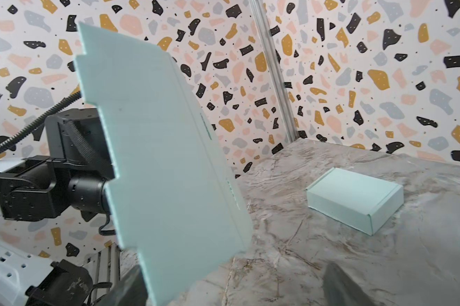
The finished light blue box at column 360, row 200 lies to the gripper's right.
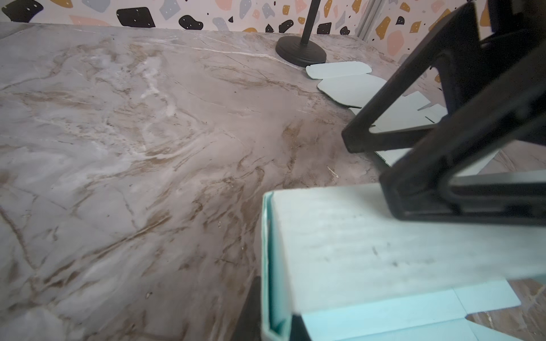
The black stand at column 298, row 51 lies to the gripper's right.
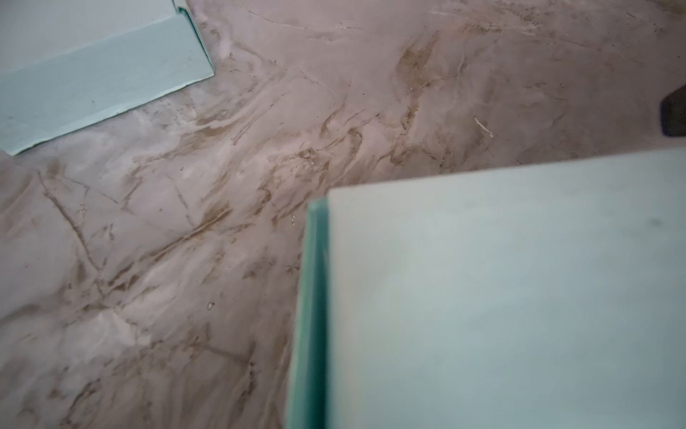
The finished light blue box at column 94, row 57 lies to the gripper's left.
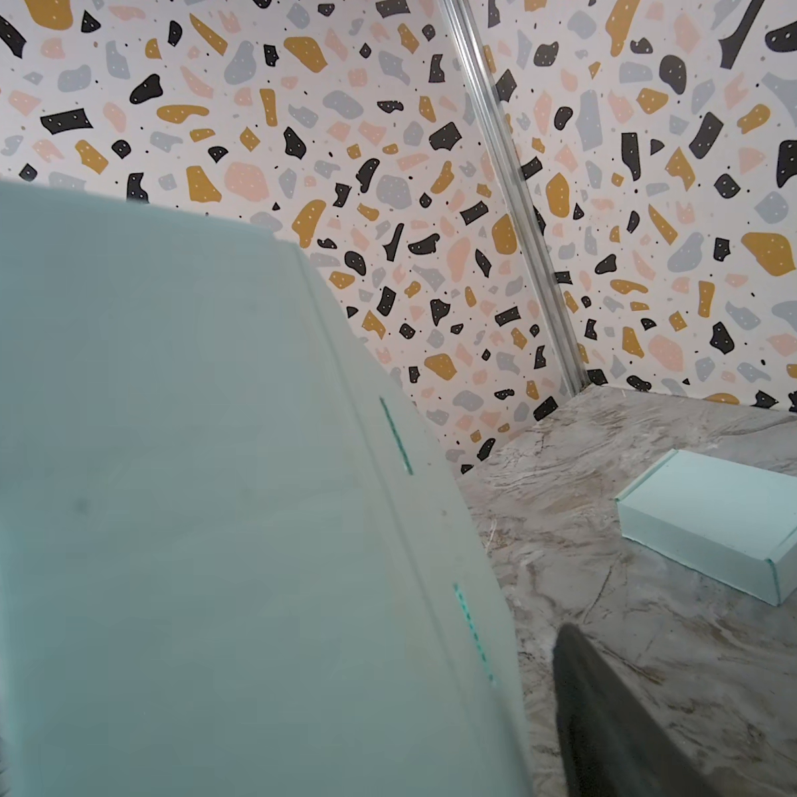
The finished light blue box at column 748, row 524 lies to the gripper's right.
